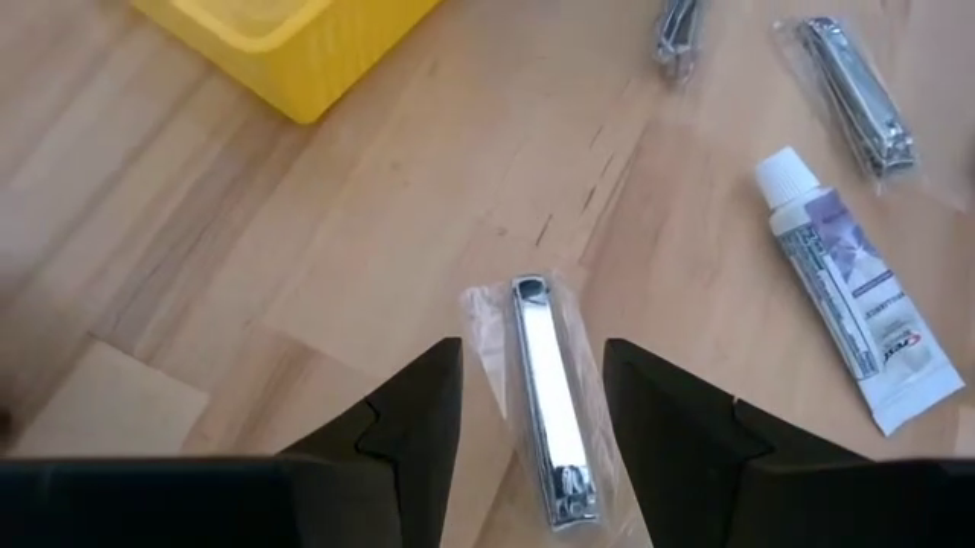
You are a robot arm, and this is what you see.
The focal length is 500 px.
[request] Estimate how far from the lens the nail clipper is.
[reply] 0.151 m
[request] I'm wondering whether the tube is less wide than 0.015 m.
[reply] Nope
[request] Give an estimate of the overall length of the tube.
[reply] 0.103 m
